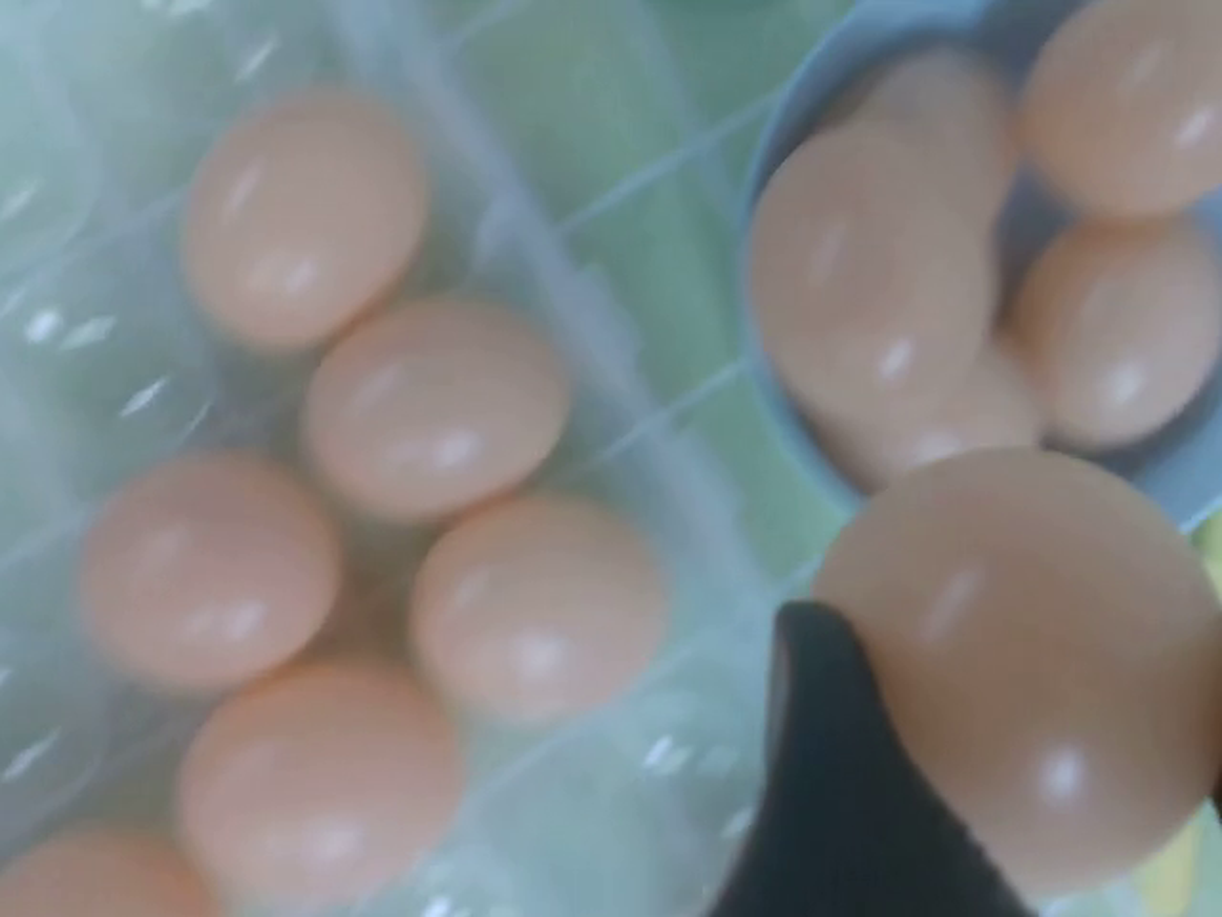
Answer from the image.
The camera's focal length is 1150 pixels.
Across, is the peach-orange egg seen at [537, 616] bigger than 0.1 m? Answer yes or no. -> no
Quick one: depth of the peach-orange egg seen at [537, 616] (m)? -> about 0.225 m
